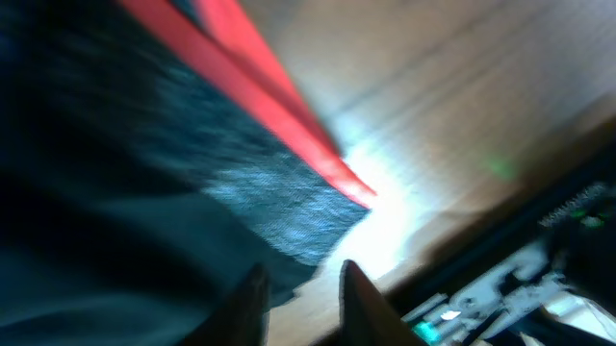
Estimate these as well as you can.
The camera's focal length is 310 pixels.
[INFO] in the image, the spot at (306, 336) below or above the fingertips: below
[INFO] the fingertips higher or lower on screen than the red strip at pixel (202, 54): lower
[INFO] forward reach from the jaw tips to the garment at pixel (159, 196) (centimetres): 6.6
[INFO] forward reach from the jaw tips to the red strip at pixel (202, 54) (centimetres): 7.3
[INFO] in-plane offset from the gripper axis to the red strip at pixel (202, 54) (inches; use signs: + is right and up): (-1.8, 2.4)
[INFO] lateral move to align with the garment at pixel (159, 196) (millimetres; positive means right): -74
